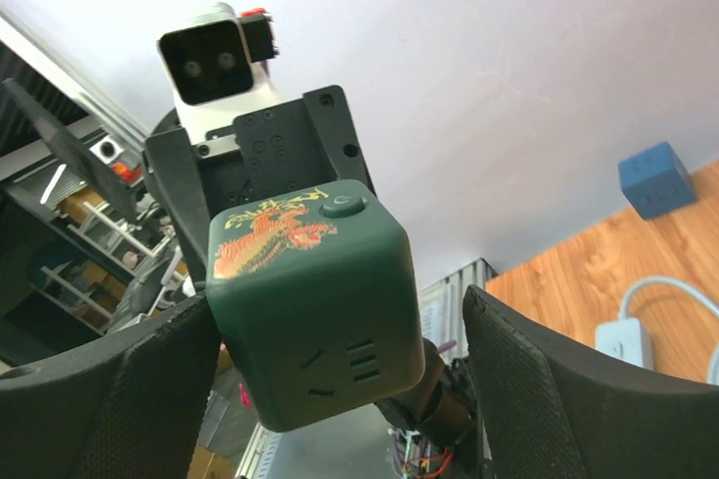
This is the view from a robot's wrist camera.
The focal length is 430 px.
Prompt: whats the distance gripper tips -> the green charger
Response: Approx. 4.3 centimetres

